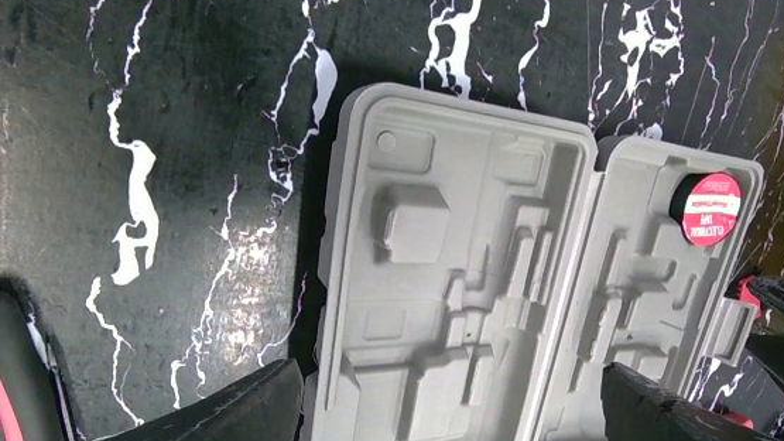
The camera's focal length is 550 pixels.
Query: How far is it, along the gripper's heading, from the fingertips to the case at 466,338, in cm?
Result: 8.1 cm
